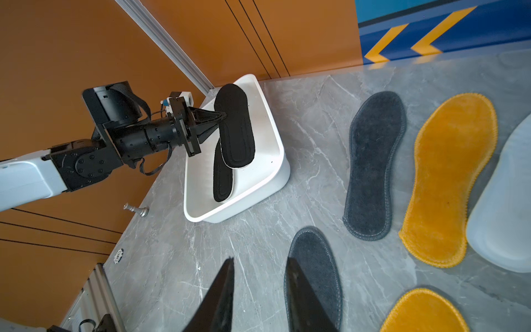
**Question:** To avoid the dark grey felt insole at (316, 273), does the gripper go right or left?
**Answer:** left

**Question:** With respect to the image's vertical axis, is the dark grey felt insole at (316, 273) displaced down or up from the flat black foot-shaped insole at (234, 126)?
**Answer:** down

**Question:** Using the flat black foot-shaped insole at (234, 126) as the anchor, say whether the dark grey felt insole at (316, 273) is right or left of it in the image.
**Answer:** right

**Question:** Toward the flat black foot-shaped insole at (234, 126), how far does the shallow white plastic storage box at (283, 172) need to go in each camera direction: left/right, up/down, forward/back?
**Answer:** 9.8 cm left / 8.8 cm up / 5.9 cm forward

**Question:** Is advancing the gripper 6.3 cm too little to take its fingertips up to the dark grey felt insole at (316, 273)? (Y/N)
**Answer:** Y

